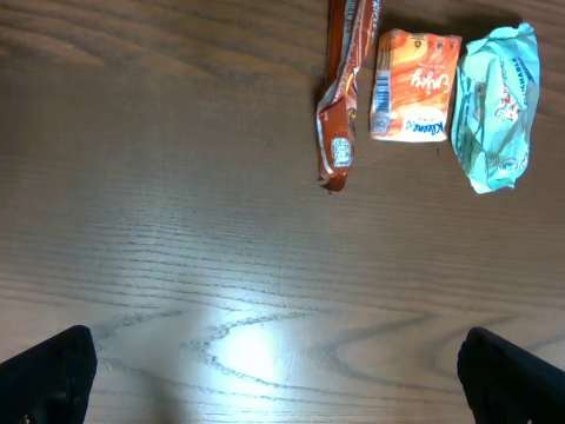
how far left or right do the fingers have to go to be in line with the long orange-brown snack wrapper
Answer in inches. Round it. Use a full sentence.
Taken left-right from the claw, the long orange-brown snack wrapper is located 2 in to the right.
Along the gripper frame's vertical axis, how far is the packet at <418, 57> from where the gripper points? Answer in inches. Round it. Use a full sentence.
The up/down move of the end effector in its own frame that lines it up with the packet at <418, 57> is 2 in up.
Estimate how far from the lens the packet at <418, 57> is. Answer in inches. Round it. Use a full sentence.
The packet at <418, 57> is at a depth of 10 in.
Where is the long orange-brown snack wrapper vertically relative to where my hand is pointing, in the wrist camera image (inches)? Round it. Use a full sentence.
Looking through the wrist camera, the vertical separation between the gripper's forward line and the long orange-brown snack wrapper is 3 in up.
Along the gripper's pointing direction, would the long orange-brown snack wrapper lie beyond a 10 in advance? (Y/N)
N
